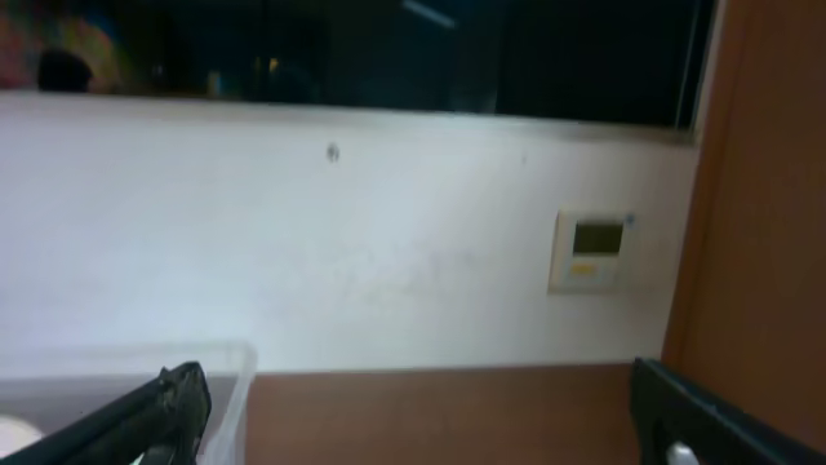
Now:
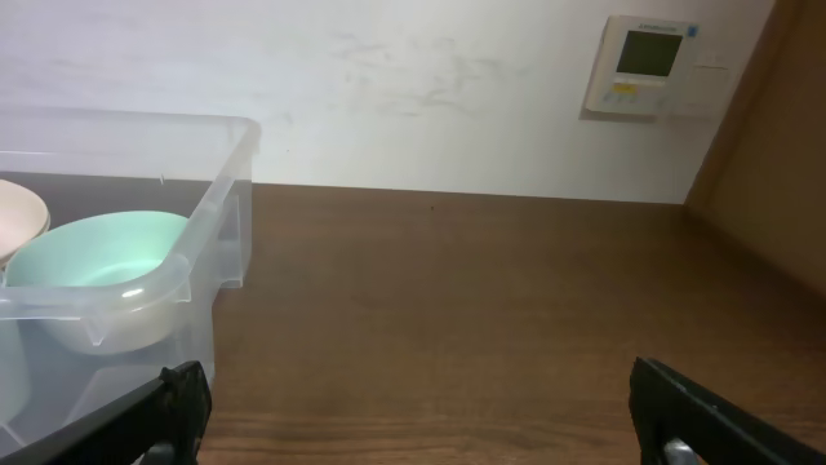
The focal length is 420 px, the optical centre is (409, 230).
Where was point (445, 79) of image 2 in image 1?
[425, 272]
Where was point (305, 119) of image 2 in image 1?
[299, 315]
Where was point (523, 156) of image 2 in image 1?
[502, 331]
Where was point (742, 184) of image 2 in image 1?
[706, 343]
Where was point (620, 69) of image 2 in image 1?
[575, 252]
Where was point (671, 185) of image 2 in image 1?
[642, 342]
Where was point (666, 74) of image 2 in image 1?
[616, 252]
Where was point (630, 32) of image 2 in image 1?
[578, 225]
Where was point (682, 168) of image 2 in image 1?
[649, 328]
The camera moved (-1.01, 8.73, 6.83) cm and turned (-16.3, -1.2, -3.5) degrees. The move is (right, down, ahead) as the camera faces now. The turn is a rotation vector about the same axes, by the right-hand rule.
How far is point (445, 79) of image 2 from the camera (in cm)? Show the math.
Same point in image 1: (425, 272)
Lens distortion: small
Without the rotation = (425, 272) rotated by (16.3, 1.2, 3.5) degrees = (435, 153)
Disparity in y = 153 - 79 = 74 px
Pixels from centre = 153 - 230 = -77 px
Depth = (focal length · move down - pixels from centre · move ahead) / disparity = (420 · 8.73 - (-77) · 6.83) / 74 = (3666.6 - (-525.91)) / 74 = 4192.51 / 74 = 56.7 cm
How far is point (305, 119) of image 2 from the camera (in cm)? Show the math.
Same point in image 1: (299, 315)
Lens distortion: small
Without the rotation = (299, 315) rotated by (16.3, 1.2, 3.5) degrees = (309, 188)
Disparity in y = 188 - 119 = 69 px
Pixels from centre = 188 - 230 = -42 px
Depth = (focal length · move down - pixels from centre · move ahead) / disparity = (420 · 8.73 - (-42) · 6.83) / 69 = (3666.6 - (-286.86)) / 69 = 3953.46 / 69 = 57.3 cm
